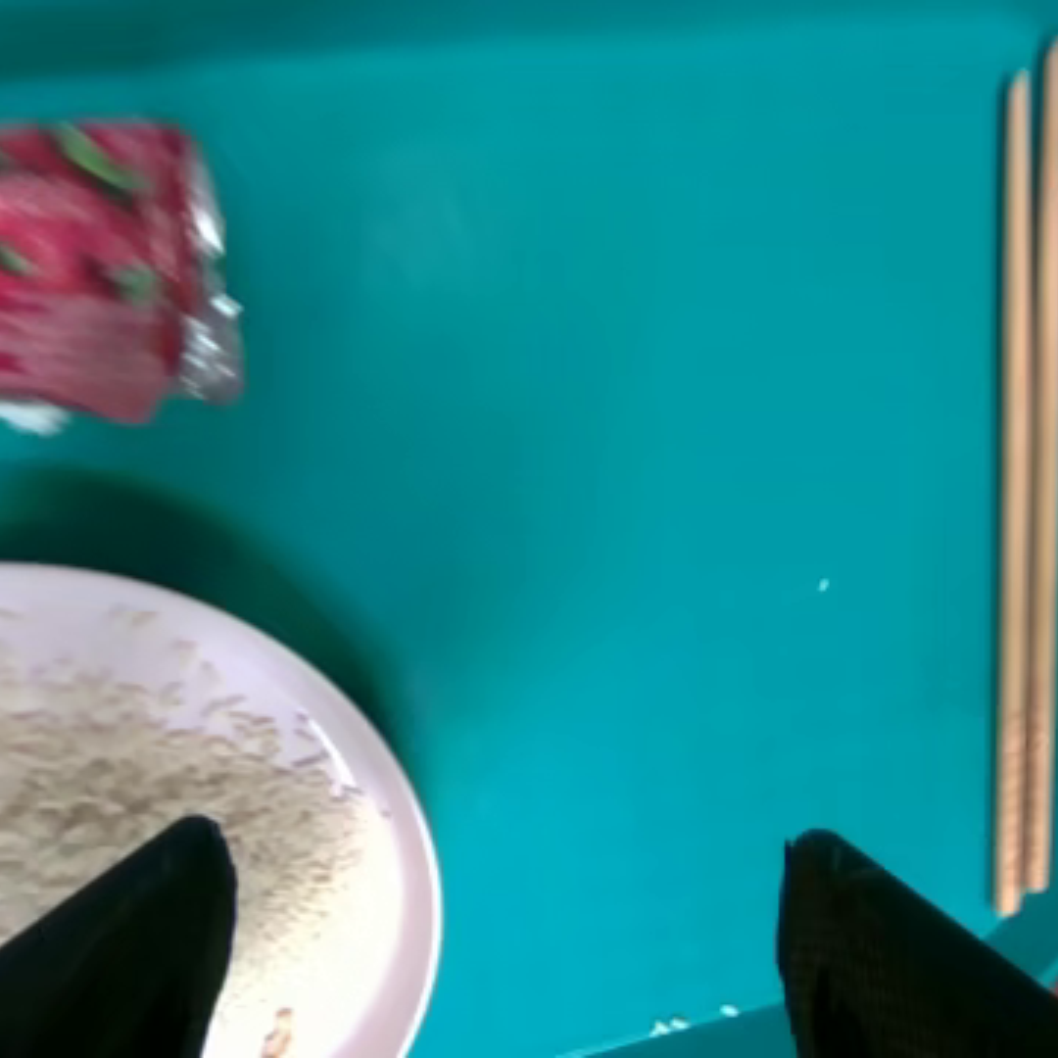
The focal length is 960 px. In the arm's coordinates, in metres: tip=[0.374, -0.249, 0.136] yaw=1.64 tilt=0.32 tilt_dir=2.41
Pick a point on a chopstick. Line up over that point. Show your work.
Chopstick: at (1053, 180)
Where the gripper would land: (370, 540)
Gap right in the picture ≈ 0.170 m
Gap up in the picture ≈ 0.086 m
Picture right, in the arm's axes = (cos(yaw), sin(yaw)) = (cos(1.64), sin(1.64)) = (-0.069, 0.998)
Picture up, in the arm's axes = (-sin(yaw), cos(yaw)) = (-0.998, -0.069)
Move = gap right · picture right + gap up · picture up = 0.170 · (-0.069, 0.998) + 0.086 · (-0.998, -0.069) = (-0.098, 0.164) m
New position = tip + move = (0.374, -0.249) + (-0.098, 0.164) = (0.276, -0.085) m
Length of the move = √((-0.098)² + 0.164²) = 0.191 m
Lined up to begin with (within 0.02 m)? 0.191 ≥ 0.02, so no
